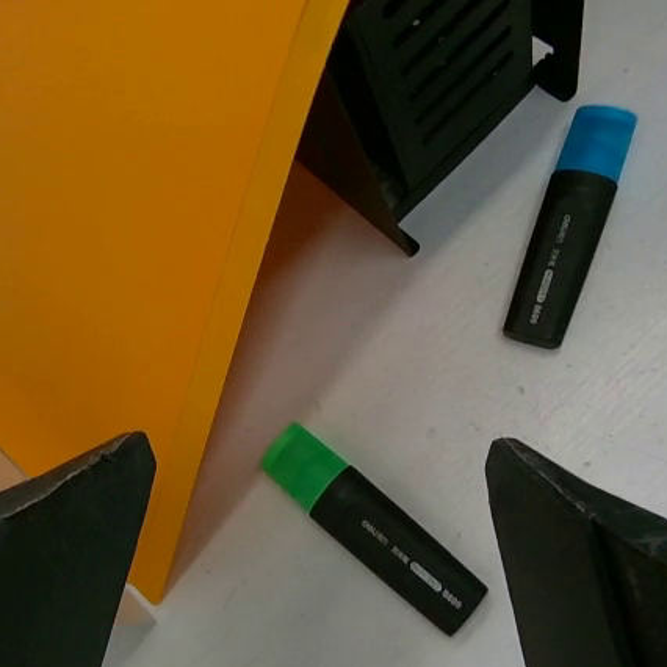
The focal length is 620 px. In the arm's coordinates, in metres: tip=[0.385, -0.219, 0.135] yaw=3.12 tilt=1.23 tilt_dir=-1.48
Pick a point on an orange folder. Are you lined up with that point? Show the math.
Orange folder: at (108, 141)
Spot straight below the gripper: (411, 508)
Offset right in the picture: about -0.087 m
Offset up in the picture: about 0.121 m
Picture right, in the arm's axes = (cos(yaw), sin(yaw)) = (cos(3.12), sin(3.12)) = (-1.000, 0.022)
Picture up, in the arm's axes = (-sin(yaw), cos(yaw)) = (-0.022, -1.000)
Move = offset right * picture right + offset up * picture up = -0.087 * (-1.000, 0.022) + 0.121 * (-0.022, -1.000) = (0.084, -0.123) m
Goal = tip + move = (0.385, -0.219) + (0.084, -0.123) = (0.469, -0.342) m
Length of the move = sqrt(0.084^2 + (-0.123)^2) = 0.149 m
Lined up (within 0.02 m)? 0.149 >= 0.02, so no
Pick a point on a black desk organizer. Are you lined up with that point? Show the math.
Black desk organizer: at (425, 74)
Spot straight below the gripper: (411, 508)
Offset right in the picture: about 0.026 m
Offset up in the picture: about 0.143 m
Picture right, in the arm's axes = (cos(yaw), sin(yaw)) = (cos(3.12), sin(3.12)) = (-1.000, 0.022)
Picture up, in the arm's axes = (-sin(yaw), cos(yaw)) = (-0.022, -1.000)
Move = offset right * picture right + offset up * picture up = 0.026 * (-1.000, 0.022) + 0.143 * (-0.022, -1.000) = (-0.029, -0.142) m
Goal = tip + move = (0.385, -0.219) + (-0.029, -0.142) = (0.356, -0.361) m
Length of the move = sqrt((-0.029)^2 + (-0.142)^2) = 0.145 m
Lined up (within 0.02 m)? 0.145 >= 0.02, so no
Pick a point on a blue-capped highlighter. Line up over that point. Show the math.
Blue-capped highlighter: at (581, 188)
Spot straight below the gripper: (411, 508)
Offset right in the picture: about 0.079 m
Offset up in the picture: about 0.123 m
Picture right, in the arm's axes = (cos(yaw), sin(yaw)) = (cos(3.12), sin(3.12)) = (-1.000, 0.022)
Picture up, in the arm's axes = (-sin(yaw), cos(yaw)) = (-0.022, -1.000)
Move = offset right * picture right + offset up * picture up = 0.079 * (-1.000, 0.022) + 0.123 * (-0.022, -1.000) = (-0.082, -0.121) m
Goal = tip + move = (0.385, -0.219) + (-0.082, -0.121) = (0.303, -0.340) m
Length of the move = sqrt((-0.082)^2 + (-0.121)^2) = 0.146 m
Lined up already (within 0.02 m)? 0.146 >= 0.02, so no
